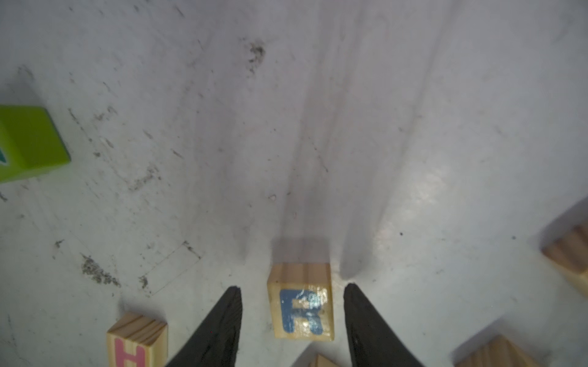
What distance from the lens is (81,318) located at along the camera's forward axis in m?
0.144

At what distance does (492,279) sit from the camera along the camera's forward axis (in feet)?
0.305

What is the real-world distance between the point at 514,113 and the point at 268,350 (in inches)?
6.34

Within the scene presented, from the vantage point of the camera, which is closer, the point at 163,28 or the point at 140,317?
the point at 163,28

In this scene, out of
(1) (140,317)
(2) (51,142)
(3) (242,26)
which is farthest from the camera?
(1) (140,317)

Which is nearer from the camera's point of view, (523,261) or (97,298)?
(523,261)

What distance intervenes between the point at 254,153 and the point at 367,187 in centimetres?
5.4

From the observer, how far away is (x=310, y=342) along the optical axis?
0.385 ft

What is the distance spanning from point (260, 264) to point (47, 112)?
134mm

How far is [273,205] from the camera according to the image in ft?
0.332

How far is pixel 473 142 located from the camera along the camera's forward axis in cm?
8.2

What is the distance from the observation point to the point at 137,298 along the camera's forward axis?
0.130 meters

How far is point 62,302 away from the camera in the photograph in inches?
5.63

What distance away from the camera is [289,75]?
0.086 meters

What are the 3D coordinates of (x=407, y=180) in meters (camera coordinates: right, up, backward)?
(0.051, 0.000, -0.089)

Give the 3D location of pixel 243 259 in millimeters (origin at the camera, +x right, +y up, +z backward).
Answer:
(-25, -40, -111)
